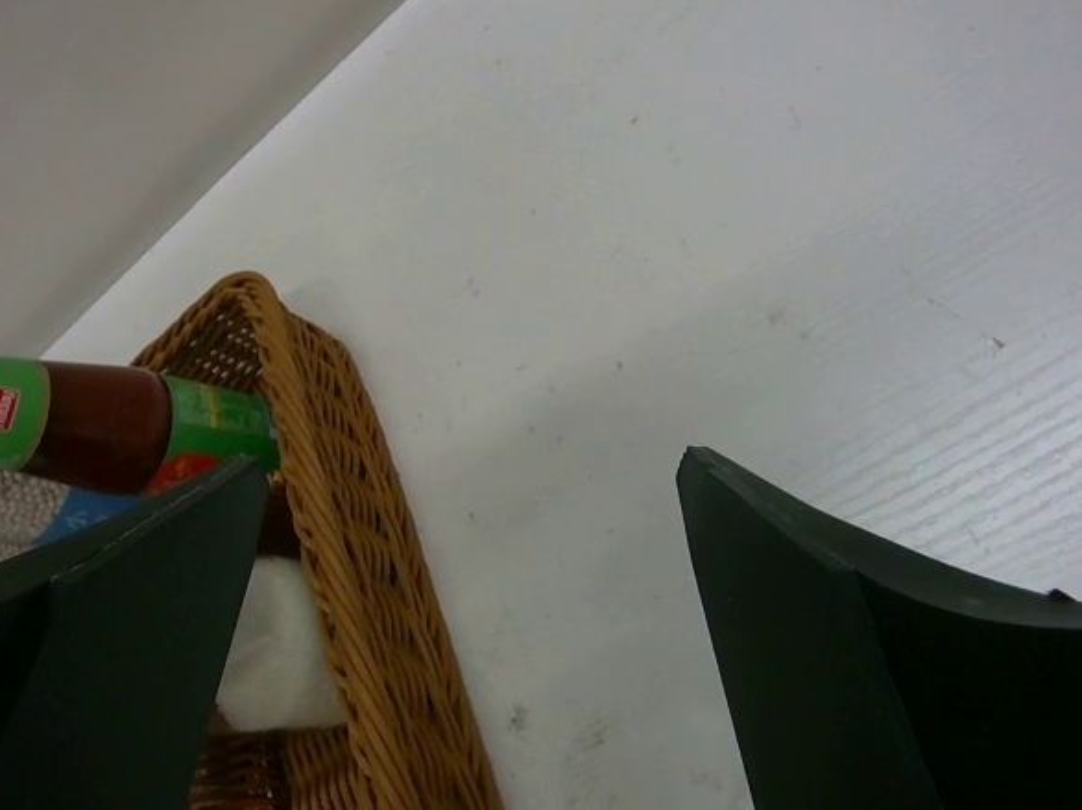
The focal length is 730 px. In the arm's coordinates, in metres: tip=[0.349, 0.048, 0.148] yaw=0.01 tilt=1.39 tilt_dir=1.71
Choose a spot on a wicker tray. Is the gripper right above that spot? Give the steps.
Wicker tray: pixel (407, 750)
Spot straight below the gripper: (707, 569)
Gap right in the image ≈ -0.089 m
Gap up in the image ≈ -0.053 m
Image right, in the arm's axes = (cos(yaw), sin(yaw)) = (cos(0.01), sin(0.01)) = (1.000, 0.010)
Image up, in the arm's axes = (-sin(yaw), cos(yaw)) = (-0.010, 1.000)
Move = gap right × image right + gap up × image up = -0.089 × (1.000, 0.010) + (-0.053) × (-0.010, 1.000) = (-0.088, -0.054) m
New position = tip + move = (0.349, 0.048) + (-0.088, -0.054) = (0.261, -0.006) m
Length of the move = √((-0.088)² + (-0.054)²) = 0.103 m
Lined up (within 0.02 m)? 0.103 ≥ 0.02, so no
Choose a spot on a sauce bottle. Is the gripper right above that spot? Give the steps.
Sauce bottle: pixel (108, 430)
Spot straight below the gripper: (707, 569)
Gap right in the image ≈ -0.179 m
Gap up in the image ≈ 0.056 m
Image right, in the arm's axes = (cos(yaw), sin(yaw)) = (cos(0.01), sin(0.01)) = (1.000, 0.010)
Image up, in the arm's axes = (-sin(yaw), cos(yaw)) = (-0.010, 1.000)
Move = gap right × image right + gap up × image up = -0.179 × (1.000, 0.010) + 0.056 × (-0.010, 1.000) = (-0.180, 0.054) m
New position = tip + move = (0.349, 0.048) + (-0.180, 0.054) = (0.169, 0.102) m
Length of the move = √((-0.180)² + 0.054²) = 0.188 m
Lined up (within 0.02 m)? 0.188 ≥ 0.02, so no
